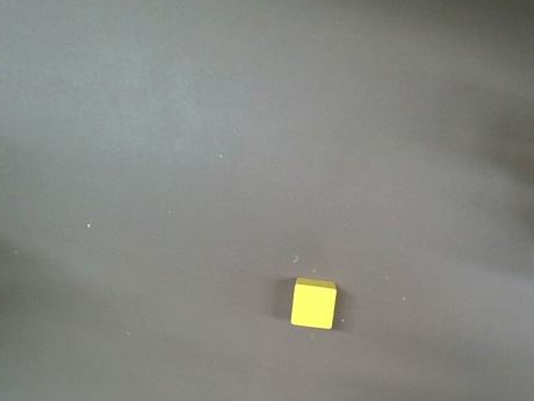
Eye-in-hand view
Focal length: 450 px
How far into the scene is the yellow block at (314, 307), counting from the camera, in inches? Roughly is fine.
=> It's roughly 21 inches from the lens.
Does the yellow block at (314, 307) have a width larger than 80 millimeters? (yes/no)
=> no
